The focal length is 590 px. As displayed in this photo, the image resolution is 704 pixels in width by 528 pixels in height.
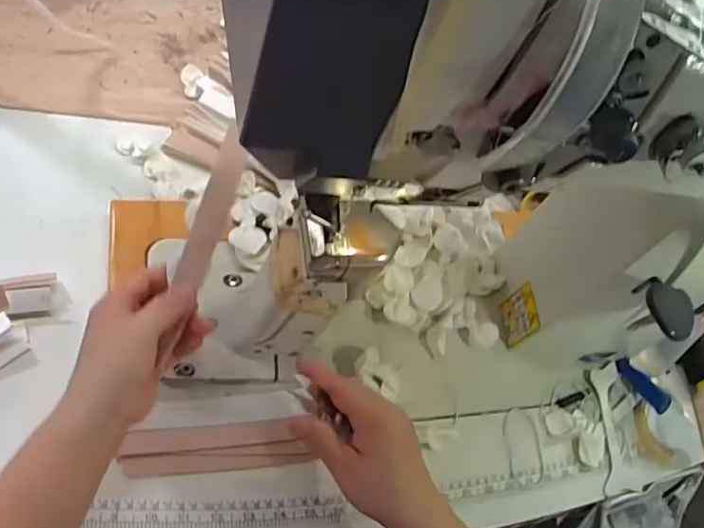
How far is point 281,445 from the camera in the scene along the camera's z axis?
466 millimetres

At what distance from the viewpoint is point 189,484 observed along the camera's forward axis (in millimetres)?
426

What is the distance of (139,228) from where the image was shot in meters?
0.517

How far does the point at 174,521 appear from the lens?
16.02 inches

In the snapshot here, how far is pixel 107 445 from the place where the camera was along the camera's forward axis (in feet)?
1.086

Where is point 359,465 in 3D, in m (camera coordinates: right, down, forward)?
(0.012, 0.133, 0.379)

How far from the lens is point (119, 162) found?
1.931 feet

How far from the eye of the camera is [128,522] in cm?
39.3

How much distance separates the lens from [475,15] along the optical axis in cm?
18.7

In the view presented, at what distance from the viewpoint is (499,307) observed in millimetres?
617
